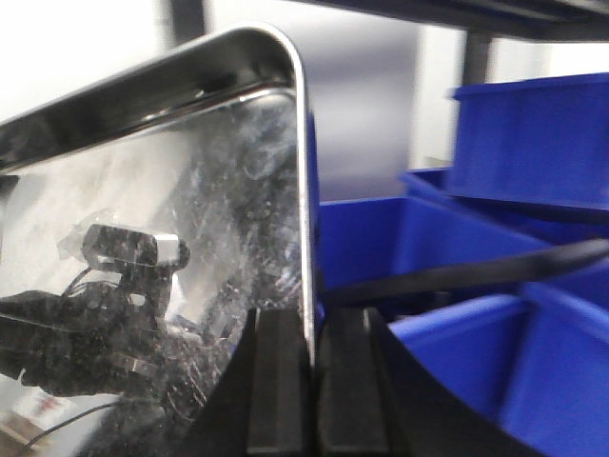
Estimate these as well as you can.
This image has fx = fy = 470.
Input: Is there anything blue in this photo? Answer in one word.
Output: Yes
Input: I need to know which of point (135, 208) and point (380, 207) is farther from the camera.
Output: Point (380, 207)
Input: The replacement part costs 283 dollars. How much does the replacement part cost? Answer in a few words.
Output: 283 dollars
Input: Distance, point (285, 134) to the silver tray at (191, 219) in cm?
Output: 5.3 cm
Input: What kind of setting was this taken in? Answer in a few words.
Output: In front of storage shelving
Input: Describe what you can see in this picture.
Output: A large, shiny, scratched object with a pale rim fills much of the left side, and dark shapes are reflected in it. Behind it and to the right are several blurry blue bins among dark shelf bars. Dark gripper parts show at the bottom.
